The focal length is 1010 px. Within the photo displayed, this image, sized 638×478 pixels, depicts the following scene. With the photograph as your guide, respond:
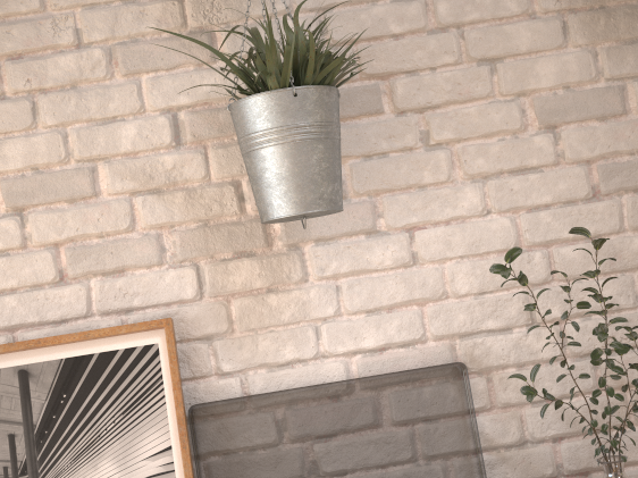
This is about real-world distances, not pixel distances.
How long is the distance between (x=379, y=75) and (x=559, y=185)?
1.29ft

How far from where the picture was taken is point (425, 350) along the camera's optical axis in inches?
73.2

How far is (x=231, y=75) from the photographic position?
1867mm

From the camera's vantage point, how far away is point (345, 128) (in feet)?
6.15

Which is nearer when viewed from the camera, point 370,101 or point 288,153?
point 288,153

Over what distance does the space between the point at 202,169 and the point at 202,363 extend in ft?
1.17

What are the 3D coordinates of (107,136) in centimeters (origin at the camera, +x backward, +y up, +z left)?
(-185, 19, 39)

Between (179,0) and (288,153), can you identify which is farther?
(179,0)

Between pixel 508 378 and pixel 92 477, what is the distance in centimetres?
74

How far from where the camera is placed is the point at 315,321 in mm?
1855

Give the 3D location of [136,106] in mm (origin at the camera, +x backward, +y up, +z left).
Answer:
(-1858, 246, 338)

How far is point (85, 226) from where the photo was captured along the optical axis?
1.84m

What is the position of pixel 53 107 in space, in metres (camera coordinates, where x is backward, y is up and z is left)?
(-1.85, 0.24, 0.49)

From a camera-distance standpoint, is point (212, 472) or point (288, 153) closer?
point (288, 153)

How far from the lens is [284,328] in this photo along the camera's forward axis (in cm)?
185

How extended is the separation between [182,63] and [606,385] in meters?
0.95

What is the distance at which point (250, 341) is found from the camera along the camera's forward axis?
1.85 metres

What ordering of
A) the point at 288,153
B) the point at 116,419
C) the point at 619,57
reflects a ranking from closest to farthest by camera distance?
the point at 288,153
the point at 116,419
the point at 619,57

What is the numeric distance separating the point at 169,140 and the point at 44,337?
42 cm

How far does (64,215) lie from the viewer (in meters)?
1.84

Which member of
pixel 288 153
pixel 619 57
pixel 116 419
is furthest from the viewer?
pixel 619 57

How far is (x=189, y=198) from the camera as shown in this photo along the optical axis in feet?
6.08

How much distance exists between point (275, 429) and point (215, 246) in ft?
1.15
